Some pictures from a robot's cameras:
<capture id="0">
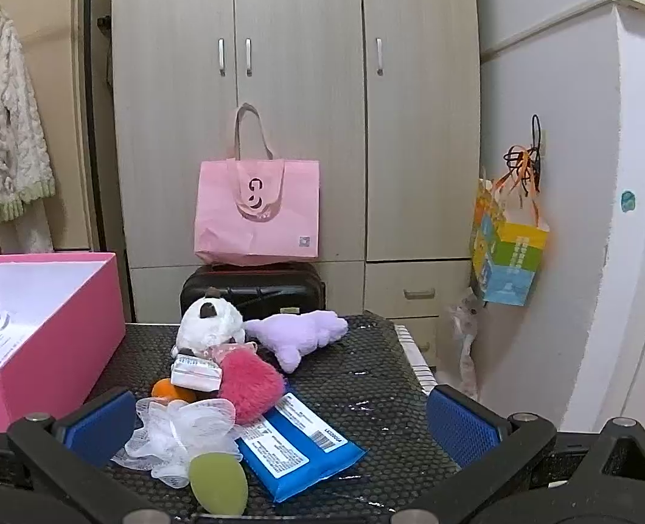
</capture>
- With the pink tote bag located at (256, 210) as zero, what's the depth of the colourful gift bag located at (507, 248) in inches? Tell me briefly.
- Around -8.9in, I think.
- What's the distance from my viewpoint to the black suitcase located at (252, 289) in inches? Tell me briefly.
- 43.1in from the camera.
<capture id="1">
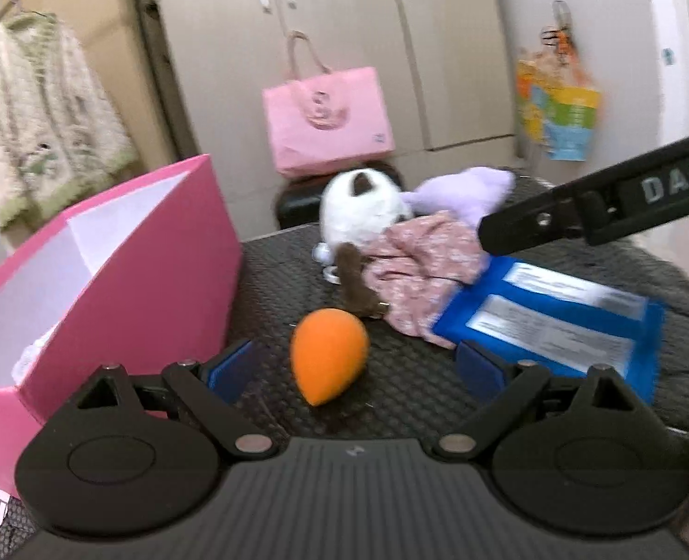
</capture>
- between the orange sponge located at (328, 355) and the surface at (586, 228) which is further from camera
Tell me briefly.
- Probably the orange sponge located at (328, 355).
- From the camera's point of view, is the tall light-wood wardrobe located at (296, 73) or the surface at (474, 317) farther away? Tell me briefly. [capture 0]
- The surface at (474, 317) is further away.
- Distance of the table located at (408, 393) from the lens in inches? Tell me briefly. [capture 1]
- Close to 6.9in.
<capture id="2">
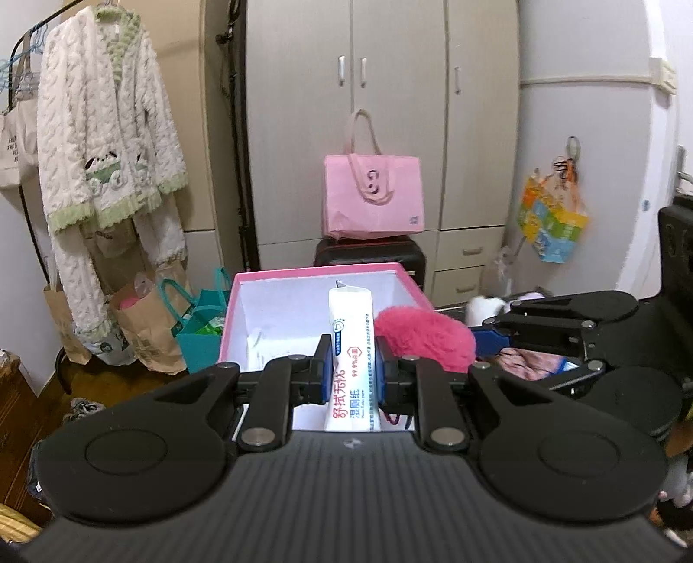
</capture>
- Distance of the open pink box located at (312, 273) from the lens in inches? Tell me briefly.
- Its depth is about 15.5in.
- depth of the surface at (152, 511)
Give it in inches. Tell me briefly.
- The surface at (152, 511) sits about 1.3in away.
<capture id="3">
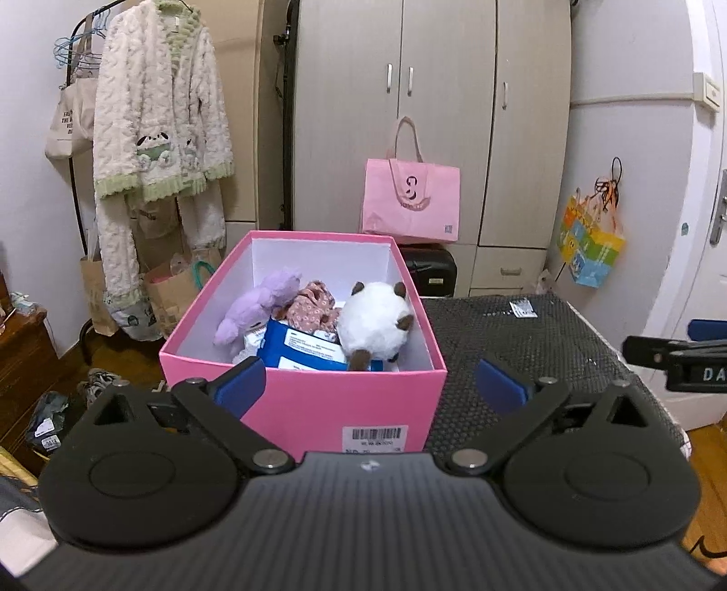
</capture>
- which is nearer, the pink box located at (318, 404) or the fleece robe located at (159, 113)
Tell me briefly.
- It's the pink box.
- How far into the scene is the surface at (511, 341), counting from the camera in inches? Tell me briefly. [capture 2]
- I'd estimate 6.7in.
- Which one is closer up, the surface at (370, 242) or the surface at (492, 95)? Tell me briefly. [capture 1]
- The surface at (370, 242), I think.
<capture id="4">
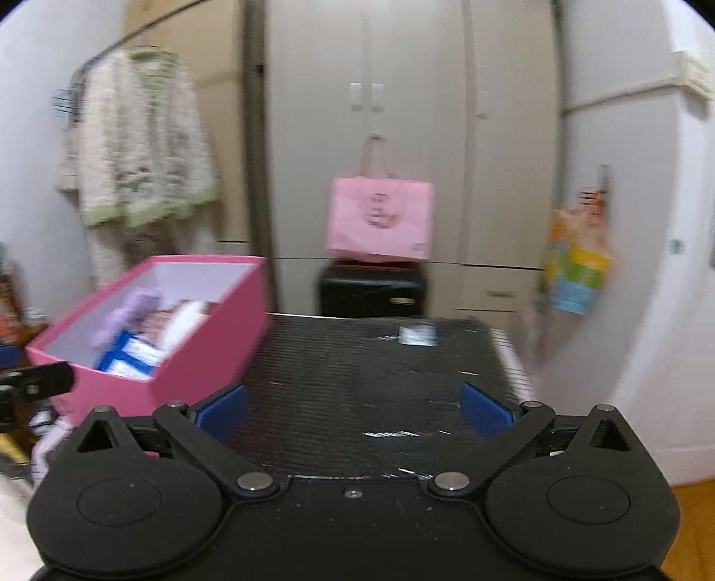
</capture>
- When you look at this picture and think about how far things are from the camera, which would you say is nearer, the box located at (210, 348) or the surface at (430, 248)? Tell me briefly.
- The box located at (210, 348) is nearer the lens.
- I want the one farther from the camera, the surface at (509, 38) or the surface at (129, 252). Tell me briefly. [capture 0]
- Looks like the surface at (129, 252).
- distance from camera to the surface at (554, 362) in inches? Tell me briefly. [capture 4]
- About 40.1in from the camera.
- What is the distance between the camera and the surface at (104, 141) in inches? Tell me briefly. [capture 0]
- The depth is 52.5in.
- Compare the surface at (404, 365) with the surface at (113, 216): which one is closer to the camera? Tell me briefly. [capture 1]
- Pretty sure it's the surface at (404, 365).
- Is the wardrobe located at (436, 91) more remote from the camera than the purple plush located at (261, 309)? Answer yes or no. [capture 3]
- Yes.
